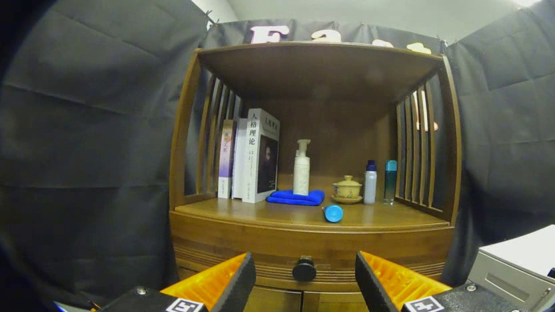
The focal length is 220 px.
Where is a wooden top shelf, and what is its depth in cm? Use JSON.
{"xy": [318, 58], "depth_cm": 42.2}
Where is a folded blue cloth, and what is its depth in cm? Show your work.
Location: (296, 198)
Opposite edges: (267, 198), (324, 198)
Span in pixels = 324 - 267 = 57 px
Actual span ≈ 14.6 cm
Depth = focal length × actual span / span in pixels = 220 × 14.6 / 57 = 56.4 cm
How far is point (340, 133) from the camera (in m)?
0.705
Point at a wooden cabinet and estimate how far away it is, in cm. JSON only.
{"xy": [312, 235], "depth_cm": 32.5}
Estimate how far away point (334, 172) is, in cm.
69.9
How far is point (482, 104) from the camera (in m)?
0.880
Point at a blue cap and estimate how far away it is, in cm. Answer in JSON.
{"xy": [370, 165], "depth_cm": 57.9}
